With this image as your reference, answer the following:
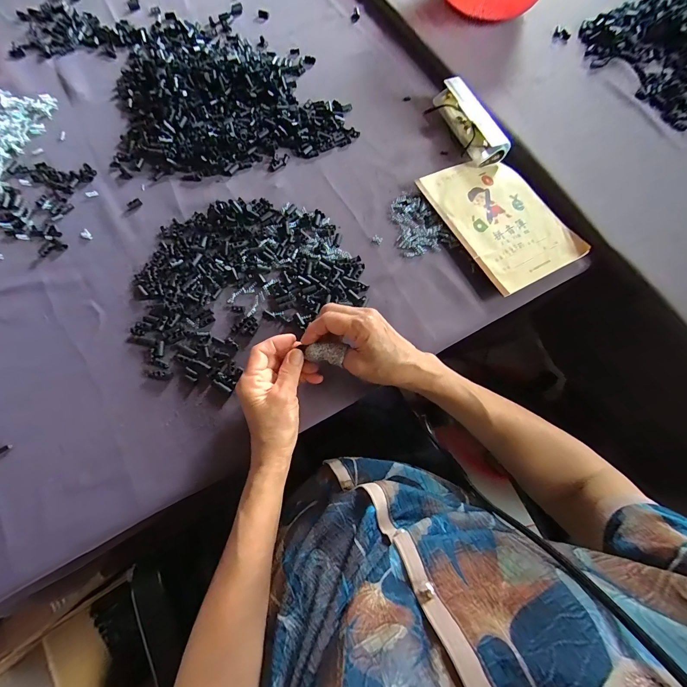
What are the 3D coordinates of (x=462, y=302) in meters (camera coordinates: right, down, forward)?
(0.154, -0.053, 0.414)

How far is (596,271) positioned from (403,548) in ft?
1.54

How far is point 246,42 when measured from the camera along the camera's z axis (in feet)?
1.83

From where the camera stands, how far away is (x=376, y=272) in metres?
0.42

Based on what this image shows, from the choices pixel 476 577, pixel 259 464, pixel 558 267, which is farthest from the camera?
pixel 558 267

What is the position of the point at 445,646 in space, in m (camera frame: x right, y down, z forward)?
(0.061, 0.182, 0.192)

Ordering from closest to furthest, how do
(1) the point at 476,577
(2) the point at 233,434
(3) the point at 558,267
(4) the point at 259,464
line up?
(1) the point at 476,577 → (4) the point at 259,464 → (2) the point at 233,434 → (3) the point at 558,267

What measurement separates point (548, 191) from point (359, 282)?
1.008 feet

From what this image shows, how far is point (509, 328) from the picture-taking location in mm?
707

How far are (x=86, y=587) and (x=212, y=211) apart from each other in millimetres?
678

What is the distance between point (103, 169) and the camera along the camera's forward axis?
0.46m

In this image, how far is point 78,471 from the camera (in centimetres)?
32.6

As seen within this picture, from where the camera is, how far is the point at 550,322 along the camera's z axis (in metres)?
0.62

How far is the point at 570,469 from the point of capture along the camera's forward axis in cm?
31.1

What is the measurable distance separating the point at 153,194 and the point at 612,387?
79.5 centimetres

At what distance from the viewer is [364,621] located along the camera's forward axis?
0.21 m

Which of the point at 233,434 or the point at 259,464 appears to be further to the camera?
the point at 233,434

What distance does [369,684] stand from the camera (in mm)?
178

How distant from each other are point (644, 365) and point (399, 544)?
0.48 m

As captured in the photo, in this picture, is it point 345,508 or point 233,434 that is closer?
point 345,508

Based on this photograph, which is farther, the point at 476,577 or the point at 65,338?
the point at 65,338

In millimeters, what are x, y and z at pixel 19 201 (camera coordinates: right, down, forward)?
(-435, -190, 430)

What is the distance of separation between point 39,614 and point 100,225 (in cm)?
64.4
